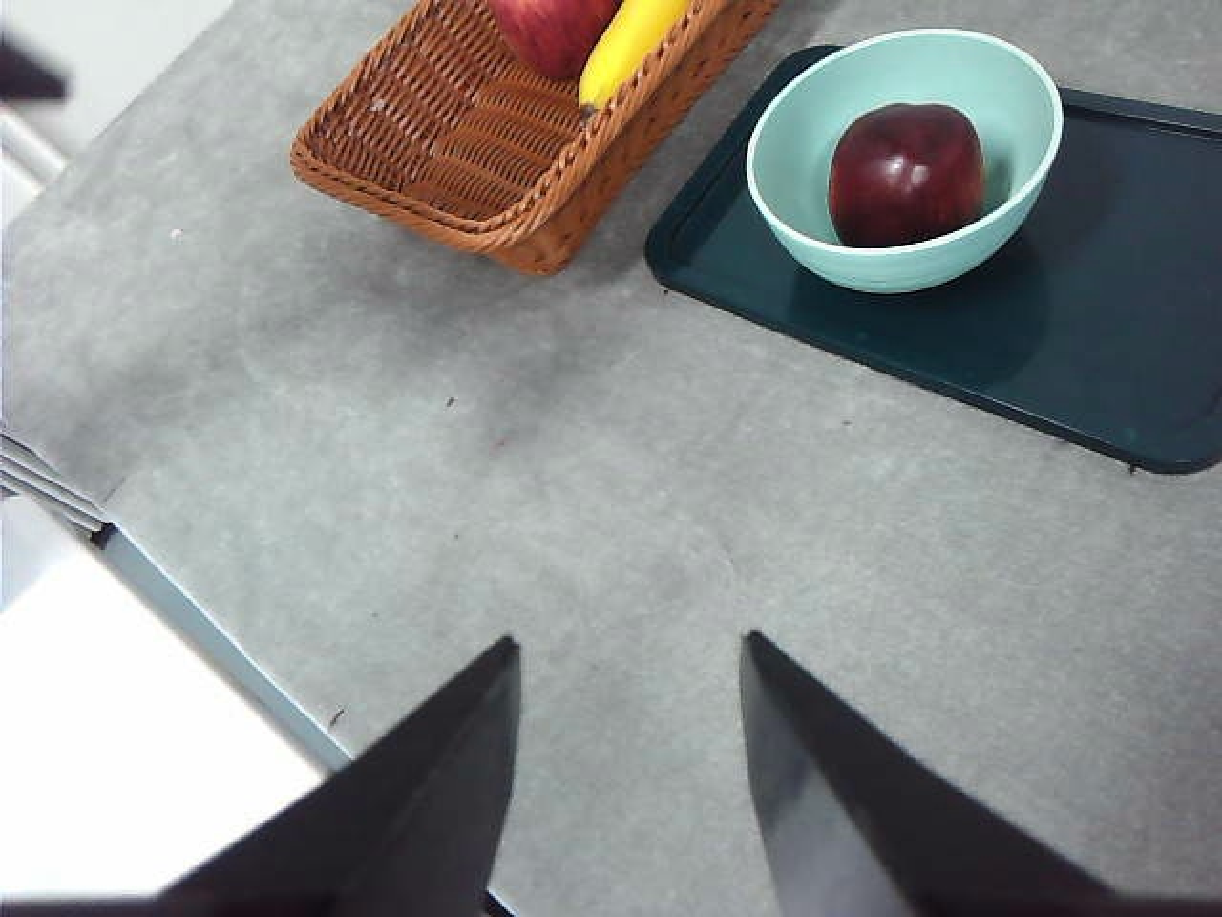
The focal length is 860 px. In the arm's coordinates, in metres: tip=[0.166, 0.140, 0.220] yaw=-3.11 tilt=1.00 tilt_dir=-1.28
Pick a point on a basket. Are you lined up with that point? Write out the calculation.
Basket: at (478, 153)
Where the gripper would land if it went straight down: (851, 866)
Error right in the picture ≈ -0.157 m
Error up in the picture ≈ 0.384 m
Picture right, in the arm's axes = (cos(yaw), sin(yaw)) = (cos(-3.11), sin(-3.11)) = (-1.000, -0.032)
Picture up, in the arm's axes = (-sin(yaw), cos(yaw)) = (0.032, -1.000)
Move = error right * picture right + error up * picture up = -0.157 * (-1.000, -0.032) + 0.384 * (0.032, -1.000) = (0.169, -0.379) m
Goal = tip + move = (0.166, 0.140) + (0.169, -0.379) = (0.335, -0.239) m
Distance to move = sqrt(0.169^2 + (-0.379)^2) = 0.415 m
Lined up (within 0.02 m)? 0.415 >= 0.02, so no
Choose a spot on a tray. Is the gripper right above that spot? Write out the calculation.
Tray: at (1110, 323)
Where the gripper would land if it went straight down: (851, 866)
Error right in the picture ≈ 0.126 m
Error up in the picture ≈ 0.184 m
Picture right, in the arm's axes = (cos(yaw), sin(yaw)) = (cos(-3.11), sin(-3.11)) = (-1.000, -0.032)
Picture up, in the arm's axes = (-sin(yaw), cos(yaw)) = (0.032, -1.000)
Move = error right * picture right + error up * picture up = 0.126 * (-1.000, -0.032) + 0.184 * (0.032, -1.000) = (-0.120, -0.188) m
Goal = tip + move = (0.166, 0.140) + (-0.120, -0.188) = (0.046, -0.048) m
Distance to move = sqrt((-0.120)^2 + (-0.188)^2) = 0.223 m
Lined up (within 0.02 m)? 0.223 >= 0.02, so no
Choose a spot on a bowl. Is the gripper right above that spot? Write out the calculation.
Bowl: at (804, 209)
Where the gripper would land if it went straight down: (851, 866)
Error right in the picture ≈ 0.022 m (measured parallel to the ground, though from here the point appears left of the landing spot)
Error up in the picture ≈ 0.261 m
Picture right, in the arm's axes = (cos(yaw), sin(yaw)) = (cos(-3.11), sin(-3.11)) = (-1.000, -0.032)
Picture up, in the arm's axes = (-sin(yaw), cos(yaw)) = (0.032, -1.000)
Move = error right * picture right + error up * picture up = 0.022 * (-1.000, -0.032) + 0.261 * (0.032, -1.000) = (-0.014, -0.262) m
Goal = tip + move = (0.166, 0.140) + (-0.014, -0.262) = (0.152, -0.122) m
Distance to move = sqrt((-0.014)^2 + (-0.262)^2) = 0.262 m
Lined up (within 0.02 m)? 0.262 >= 0.02, so no
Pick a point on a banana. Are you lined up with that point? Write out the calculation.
Banana: at (625, 42)
Where the gripper would land if it went straight down: (851, 866)
Error right in the picture ≈ -0.049 m
Error up in the picture ≈ 0.373 m
Picture right, in the arm's axes = (cos(yaw), sin(yaw)) = (cos(-3.11), sin(-3.11)) = (-1.000, -0.032)
Picture up, in the arm's axes = (-sin(yaw), cos(yaw)) = (0.032, -1.000)
Move = error right * picture right + error up * picture up = -0.049 * (-1.000, -0.032) + 0.373 * (0.032, -1.000) = (0.061, -0.371) m
Goal = tip + move = (0.166, 0.140) + (0.061, -0.371) = (0.227, -0.231) m
Distance to move = sqrt(0.061^2 + (-0.371)^2) = 0.376 m
Lined up (within 0.02 m)? 0.376 >= 0.02, so no
